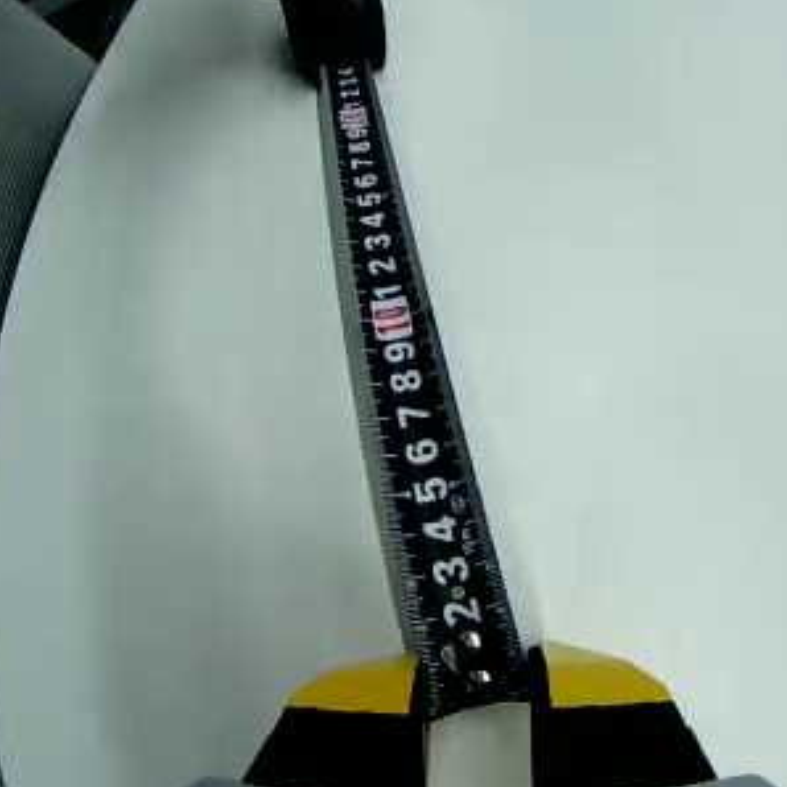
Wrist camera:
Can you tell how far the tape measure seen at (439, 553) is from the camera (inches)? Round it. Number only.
5

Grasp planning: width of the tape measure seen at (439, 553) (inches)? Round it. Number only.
1

